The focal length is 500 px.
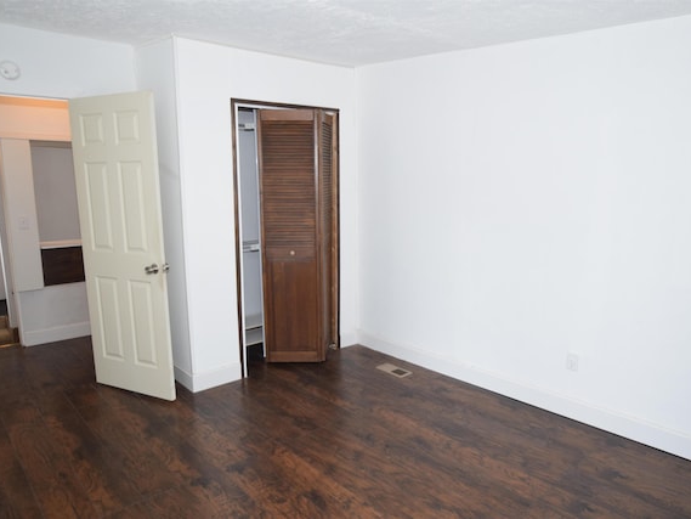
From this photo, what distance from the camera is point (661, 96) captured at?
8.54 ft

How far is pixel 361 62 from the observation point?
4002 millimetres

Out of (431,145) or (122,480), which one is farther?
(431,145)

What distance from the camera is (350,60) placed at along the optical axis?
3900 millimetres

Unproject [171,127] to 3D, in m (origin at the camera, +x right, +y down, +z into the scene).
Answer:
(-1.18, -0.90, 3.39)

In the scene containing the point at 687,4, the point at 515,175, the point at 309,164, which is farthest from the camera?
the point at 309,164

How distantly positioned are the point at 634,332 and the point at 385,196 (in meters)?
2.11

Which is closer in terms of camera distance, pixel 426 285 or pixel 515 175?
pixel 515 175

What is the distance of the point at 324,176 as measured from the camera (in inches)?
158

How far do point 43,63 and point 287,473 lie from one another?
118 inches

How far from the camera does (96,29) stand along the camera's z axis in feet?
10.4

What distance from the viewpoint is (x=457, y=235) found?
3.65 m

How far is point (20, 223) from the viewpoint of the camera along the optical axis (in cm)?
456

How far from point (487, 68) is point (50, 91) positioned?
2.94m

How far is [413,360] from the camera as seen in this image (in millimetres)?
4100

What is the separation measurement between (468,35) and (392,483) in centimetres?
261

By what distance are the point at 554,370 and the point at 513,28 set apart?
2123mm

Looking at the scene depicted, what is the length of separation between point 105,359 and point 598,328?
342 centimetres

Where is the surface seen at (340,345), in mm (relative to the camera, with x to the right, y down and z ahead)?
(-42, 781, 4502)

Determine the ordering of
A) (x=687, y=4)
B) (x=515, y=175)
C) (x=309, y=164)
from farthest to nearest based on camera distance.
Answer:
(x=309, y=164), (x=515, y=175), (x=687, y=4)

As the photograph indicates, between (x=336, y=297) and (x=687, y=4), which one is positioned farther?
(x=336, y=297)

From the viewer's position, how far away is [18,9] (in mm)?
2757

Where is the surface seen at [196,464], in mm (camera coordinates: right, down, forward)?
(-811, 1116, 2715)
